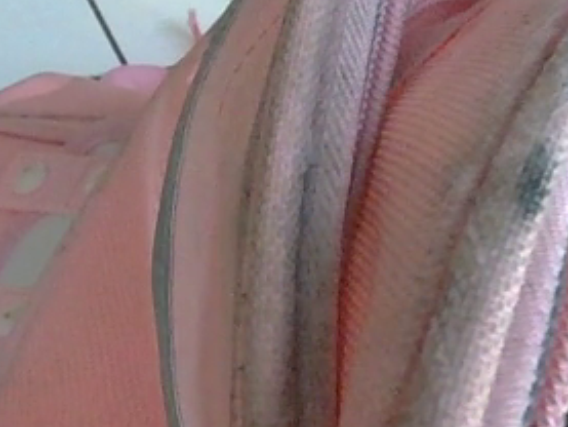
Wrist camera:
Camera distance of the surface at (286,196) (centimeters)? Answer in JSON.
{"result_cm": 6.8}

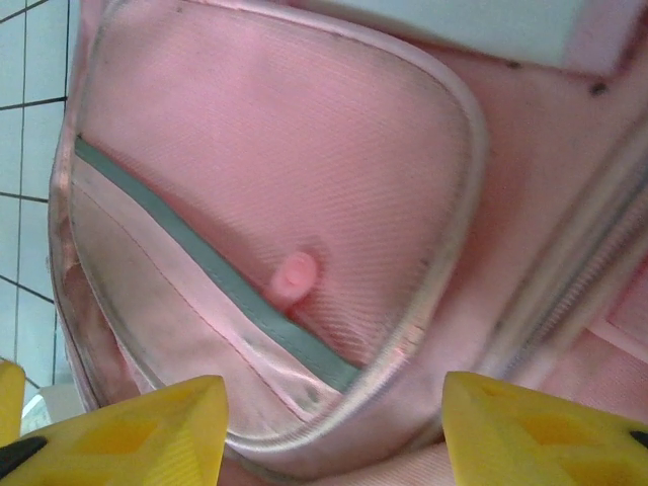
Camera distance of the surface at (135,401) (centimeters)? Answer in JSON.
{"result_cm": 7.7}

